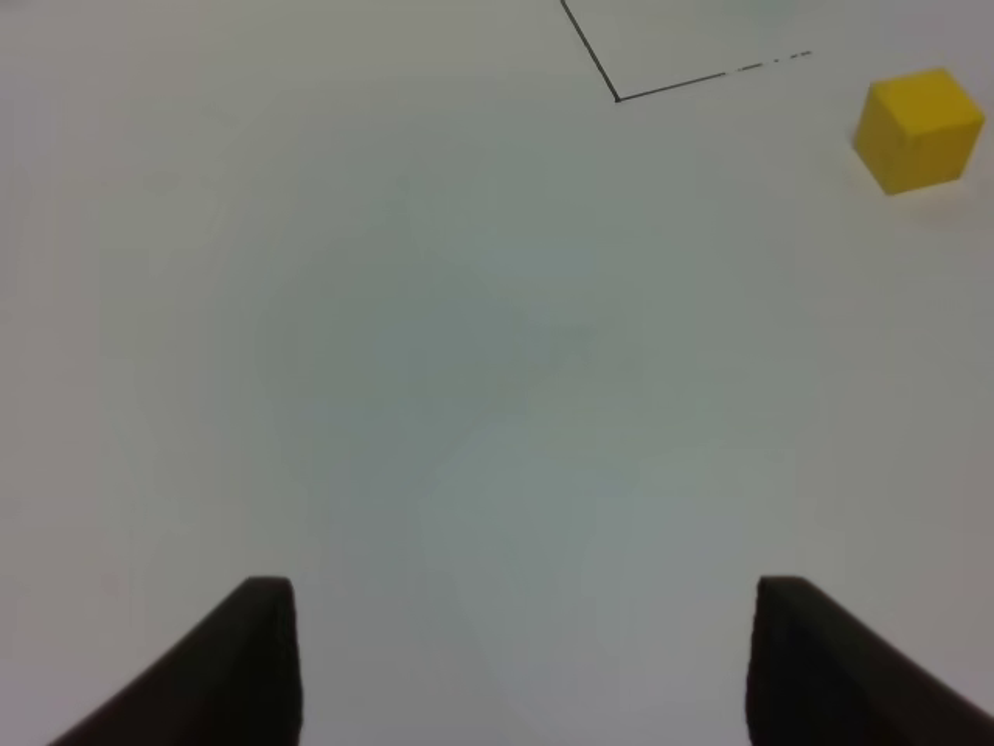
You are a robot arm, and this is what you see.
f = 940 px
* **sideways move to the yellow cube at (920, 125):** right 19.8 centimeters
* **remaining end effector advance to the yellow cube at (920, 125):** 36.6 centimeters
